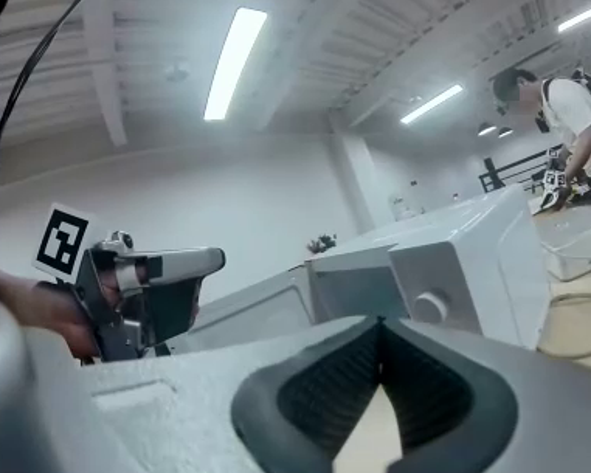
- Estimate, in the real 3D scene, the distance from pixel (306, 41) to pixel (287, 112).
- Roughly 1.694 meters in a straight line.
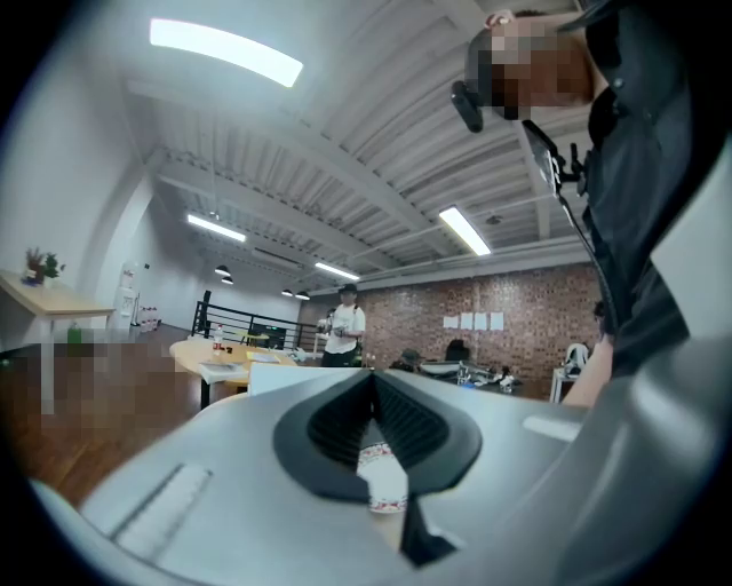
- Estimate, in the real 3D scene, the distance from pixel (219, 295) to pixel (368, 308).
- Roughly 4.455 meters in a straight line.
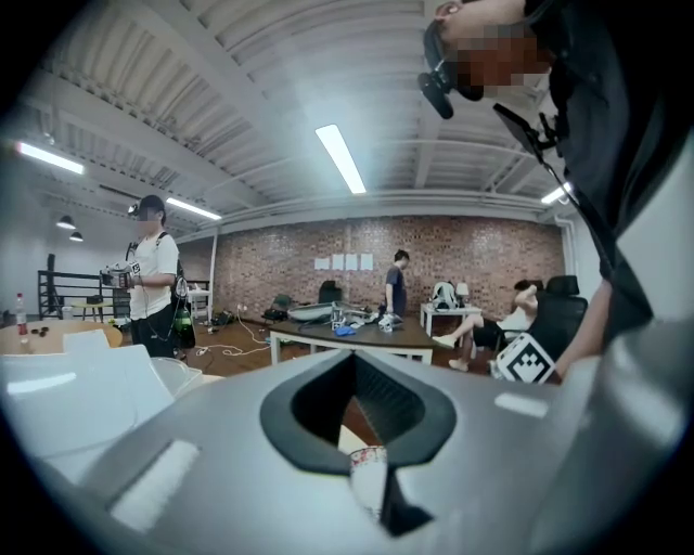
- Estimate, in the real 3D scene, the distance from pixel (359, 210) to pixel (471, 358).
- Roughly 3.105 meters in a straight line.
